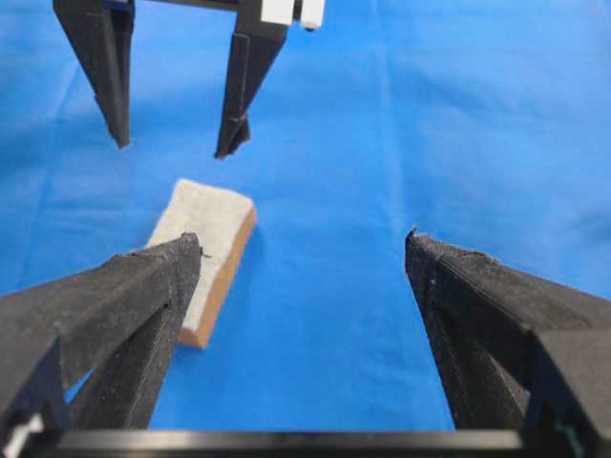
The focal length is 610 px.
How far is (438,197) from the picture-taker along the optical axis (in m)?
0.45

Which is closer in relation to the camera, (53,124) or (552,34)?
(53,124)

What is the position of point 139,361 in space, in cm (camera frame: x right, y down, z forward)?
(-3.4, 3.0, 13.4)

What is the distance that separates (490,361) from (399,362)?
0.843 feet

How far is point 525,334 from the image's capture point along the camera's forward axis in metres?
0.09

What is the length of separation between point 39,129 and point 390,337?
12.72 inches

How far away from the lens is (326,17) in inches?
22.21

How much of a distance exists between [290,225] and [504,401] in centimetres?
31.9

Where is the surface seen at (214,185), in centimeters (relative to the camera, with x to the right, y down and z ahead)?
(-6.1, -3.0, 45.9)

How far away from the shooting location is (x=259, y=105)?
503 mm

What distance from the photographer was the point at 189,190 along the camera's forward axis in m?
0.42

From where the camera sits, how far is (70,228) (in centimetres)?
44.0

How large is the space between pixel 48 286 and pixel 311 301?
0.30 meters

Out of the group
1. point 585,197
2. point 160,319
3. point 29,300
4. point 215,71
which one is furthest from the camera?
point 215,71

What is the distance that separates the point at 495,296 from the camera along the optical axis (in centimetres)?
10.8

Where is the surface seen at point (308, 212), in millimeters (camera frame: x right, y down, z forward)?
(10, -9, 444)

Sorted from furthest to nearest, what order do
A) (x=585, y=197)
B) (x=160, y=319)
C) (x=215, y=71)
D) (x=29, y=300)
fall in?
(x=215, y=71), (x=585, y=197), (x=160, y=319), (x=29, y=300)

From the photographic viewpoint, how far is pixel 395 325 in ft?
1.29

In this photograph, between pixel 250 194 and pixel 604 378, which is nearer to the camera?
pixel 604 378

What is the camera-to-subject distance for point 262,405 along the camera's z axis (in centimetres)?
36.8

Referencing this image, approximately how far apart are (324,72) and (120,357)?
42.7 cm

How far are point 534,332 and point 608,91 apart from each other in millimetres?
492

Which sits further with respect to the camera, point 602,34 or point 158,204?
point 602,34
